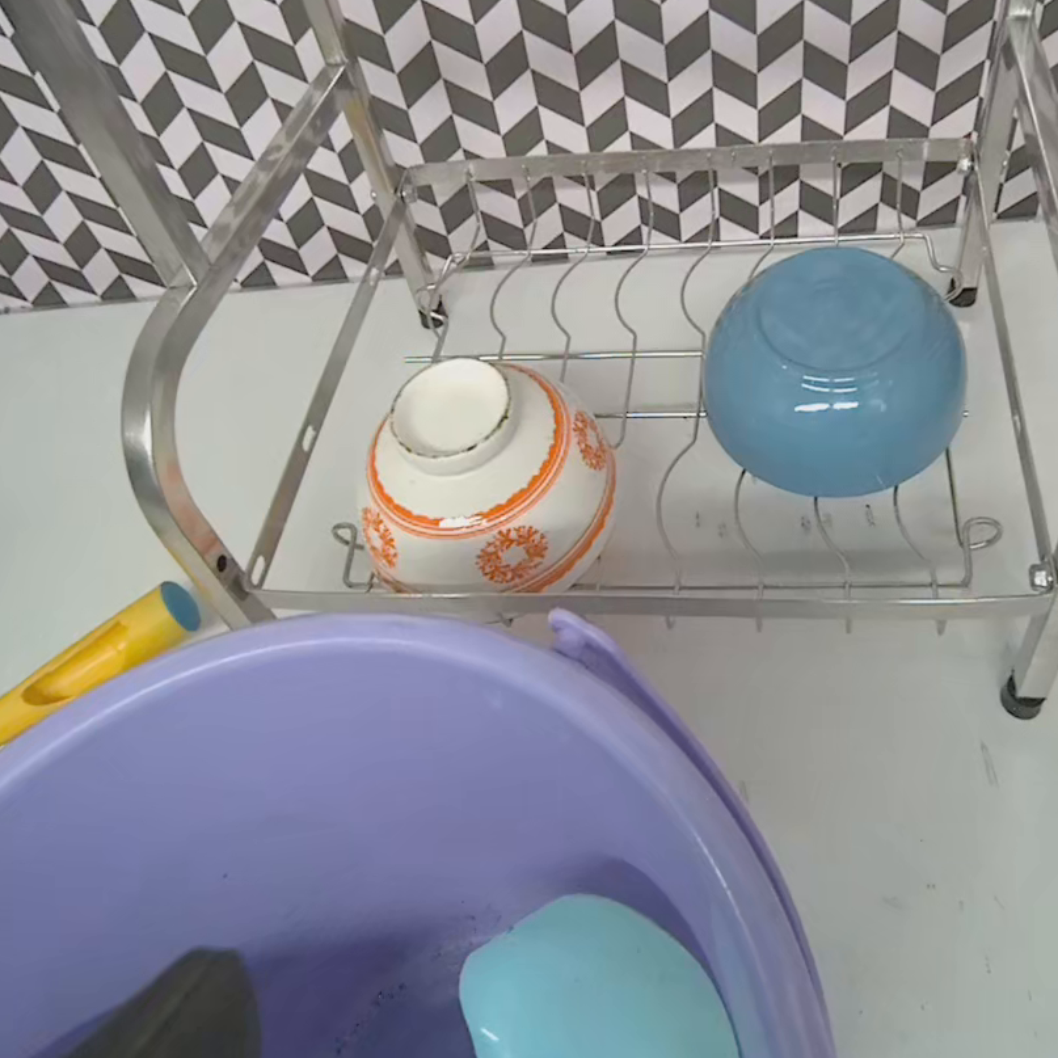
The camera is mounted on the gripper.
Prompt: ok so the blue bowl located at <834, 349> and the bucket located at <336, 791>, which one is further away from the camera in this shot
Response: The blue bowl

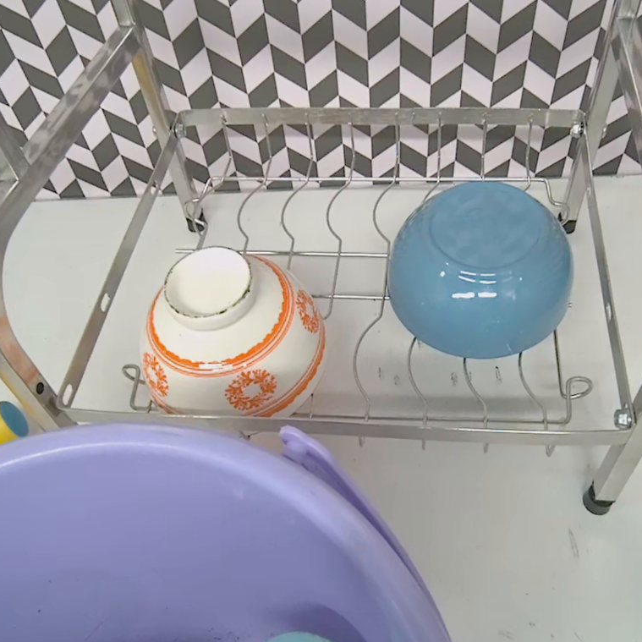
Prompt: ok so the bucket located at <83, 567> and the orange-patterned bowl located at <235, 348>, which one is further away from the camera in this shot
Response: The orange-patterned bowl

